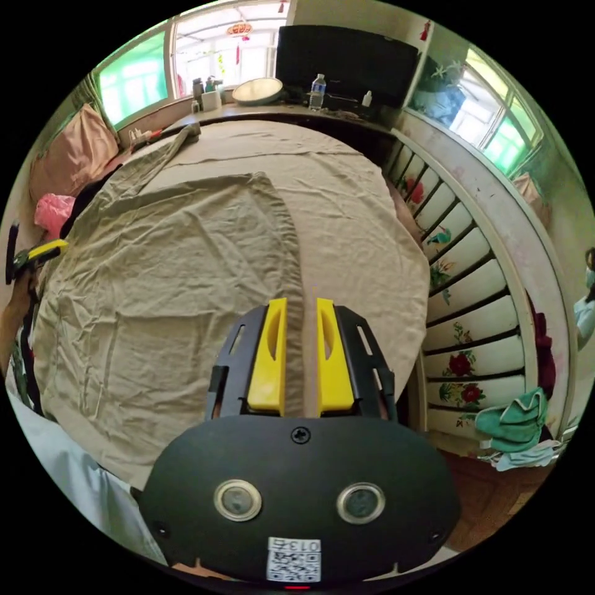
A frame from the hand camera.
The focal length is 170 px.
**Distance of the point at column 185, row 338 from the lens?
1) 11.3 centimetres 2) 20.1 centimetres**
2

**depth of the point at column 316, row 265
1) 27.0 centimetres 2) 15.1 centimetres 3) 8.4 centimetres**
1

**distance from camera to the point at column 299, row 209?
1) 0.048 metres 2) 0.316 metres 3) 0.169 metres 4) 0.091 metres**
2

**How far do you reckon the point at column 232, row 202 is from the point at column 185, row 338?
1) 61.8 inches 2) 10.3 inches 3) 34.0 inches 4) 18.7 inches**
2

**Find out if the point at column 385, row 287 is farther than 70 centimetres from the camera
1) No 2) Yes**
1

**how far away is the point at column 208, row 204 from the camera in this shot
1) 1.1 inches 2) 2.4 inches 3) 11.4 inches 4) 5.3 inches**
3

